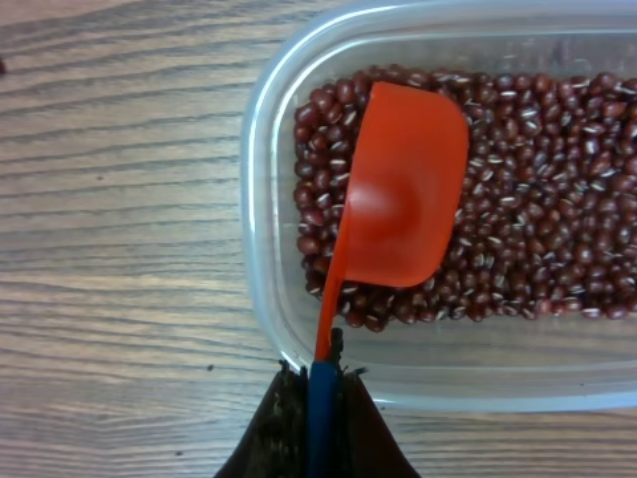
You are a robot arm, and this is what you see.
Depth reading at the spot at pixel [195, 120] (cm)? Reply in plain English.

About 18.7 cm.

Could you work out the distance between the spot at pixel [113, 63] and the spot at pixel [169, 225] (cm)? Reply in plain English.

Best guess: 7.2 cm.

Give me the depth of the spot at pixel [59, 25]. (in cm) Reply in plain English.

18.2 cm or so.

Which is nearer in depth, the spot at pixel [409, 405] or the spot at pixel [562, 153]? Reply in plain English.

I'd say the spot at pixel [562, 153].

